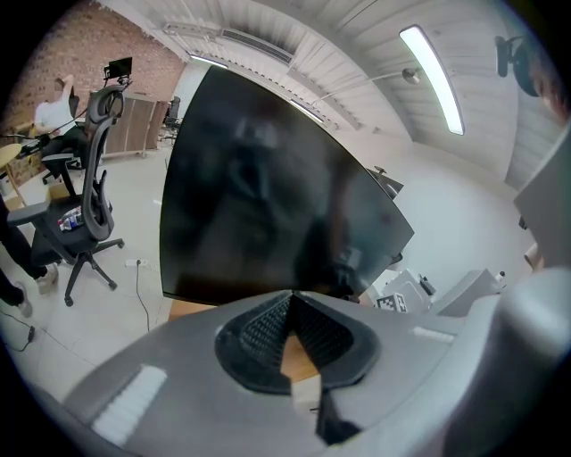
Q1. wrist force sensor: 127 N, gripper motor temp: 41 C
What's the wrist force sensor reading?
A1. The wrist force sensor reads 127 N.

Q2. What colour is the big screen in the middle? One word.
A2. Black

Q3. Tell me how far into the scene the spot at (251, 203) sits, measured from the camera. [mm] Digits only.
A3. 162

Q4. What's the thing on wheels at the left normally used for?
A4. It's an office chair, used for sitting at a desk.

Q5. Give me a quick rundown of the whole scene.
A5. It's a fisheye wrist view of an indoor workspace with a white corrugated ceiling, a pale floor and a brick wall at the back left. A large dark screen fills the middle, with an office chair and a seated person to the left. Dark gripper fingers show at the bottom centre.

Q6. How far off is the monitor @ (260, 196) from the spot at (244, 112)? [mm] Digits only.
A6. 94

